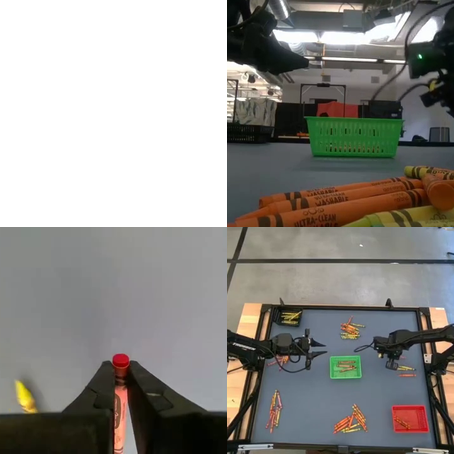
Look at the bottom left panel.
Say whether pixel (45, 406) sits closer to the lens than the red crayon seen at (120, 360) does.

No.

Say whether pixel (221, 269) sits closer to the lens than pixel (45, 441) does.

No.

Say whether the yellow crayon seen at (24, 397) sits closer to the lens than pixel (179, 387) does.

Yes.

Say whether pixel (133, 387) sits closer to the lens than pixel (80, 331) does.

Yes.

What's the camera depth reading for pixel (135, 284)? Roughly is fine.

13cm.

